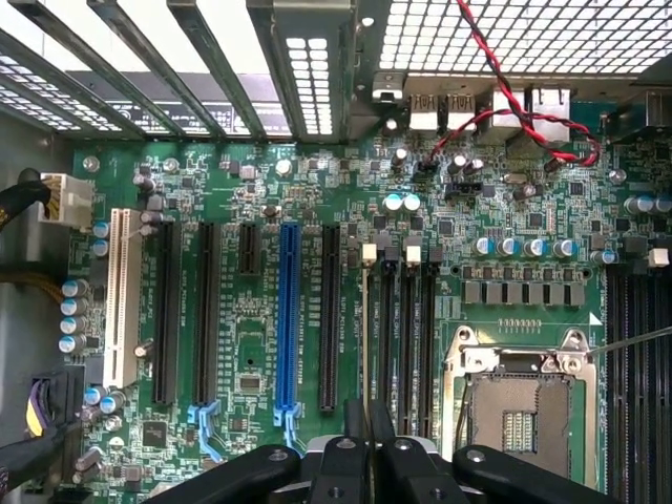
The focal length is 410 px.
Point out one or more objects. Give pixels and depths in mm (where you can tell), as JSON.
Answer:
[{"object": "ram", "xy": [363, 347]}, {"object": "open socket", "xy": [520, 415], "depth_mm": 204}]

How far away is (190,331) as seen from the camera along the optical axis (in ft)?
0.68

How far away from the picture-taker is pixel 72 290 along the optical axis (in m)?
0.20

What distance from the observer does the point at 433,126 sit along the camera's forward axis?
7.75 inches

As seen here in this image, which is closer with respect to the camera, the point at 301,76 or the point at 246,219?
the point at 301,76

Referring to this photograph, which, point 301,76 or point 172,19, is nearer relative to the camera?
point 172,19

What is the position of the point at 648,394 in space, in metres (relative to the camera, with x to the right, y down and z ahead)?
(0.156, 0.069, 0.204)

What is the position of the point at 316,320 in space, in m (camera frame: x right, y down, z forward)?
(-0.009, 0.032, 0.210)

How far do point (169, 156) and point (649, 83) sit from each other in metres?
0.23

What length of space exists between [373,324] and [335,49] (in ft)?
0.42

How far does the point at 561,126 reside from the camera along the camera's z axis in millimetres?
182

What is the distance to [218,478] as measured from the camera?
0.09 metres

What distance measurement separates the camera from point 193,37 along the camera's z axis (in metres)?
0.12

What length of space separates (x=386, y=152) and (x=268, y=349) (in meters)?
0.12

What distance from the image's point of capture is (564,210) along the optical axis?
0.689ft

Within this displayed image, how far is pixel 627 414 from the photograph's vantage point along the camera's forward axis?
8.01 inches

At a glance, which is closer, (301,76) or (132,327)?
(301,76)

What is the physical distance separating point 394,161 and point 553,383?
0.14 metres
